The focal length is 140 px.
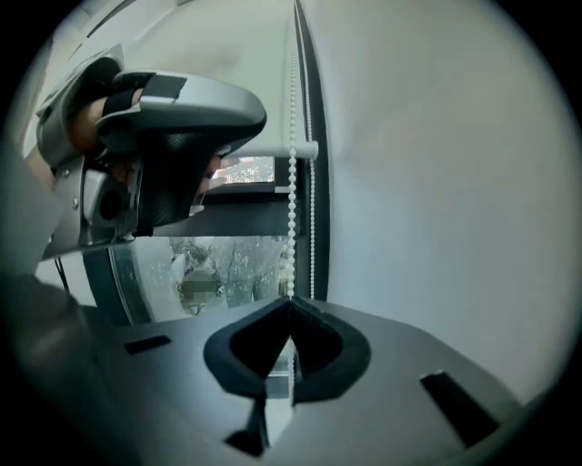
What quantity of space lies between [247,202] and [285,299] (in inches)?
7.40

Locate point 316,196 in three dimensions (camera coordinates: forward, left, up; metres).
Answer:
(0.192, -0.035, 0.050)

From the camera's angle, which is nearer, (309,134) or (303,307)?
(303,307)

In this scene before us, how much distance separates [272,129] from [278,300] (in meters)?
0.198

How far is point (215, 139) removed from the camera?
0.073m

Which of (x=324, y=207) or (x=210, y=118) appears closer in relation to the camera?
(x=210, y=118)

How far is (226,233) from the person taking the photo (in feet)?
0.785

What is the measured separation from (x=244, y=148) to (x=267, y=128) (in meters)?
0.042

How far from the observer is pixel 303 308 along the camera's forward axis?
0.084 meters

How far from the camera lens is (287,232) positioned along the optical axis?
24.6 cm

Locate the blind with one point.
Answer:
(238, 68)

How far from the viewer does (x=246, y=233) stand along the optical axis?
24.2 centimetres

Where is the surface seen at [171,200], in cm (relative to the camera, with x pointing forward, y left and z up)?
(7.4, 8.1, 2.0)

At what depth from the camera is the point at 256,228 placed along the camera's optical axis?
0.796 ft

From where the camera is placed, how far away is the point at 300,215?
0.234 metres

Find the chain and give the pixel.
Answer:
[292,181]

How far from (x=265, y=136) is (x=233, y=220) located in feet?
0.495

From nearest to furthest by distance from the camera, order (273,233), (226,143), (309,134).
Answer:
1. (226,143)
2. (309,134)
3. (273,233)

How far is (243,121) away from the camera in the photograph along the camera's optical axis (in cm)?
6.8
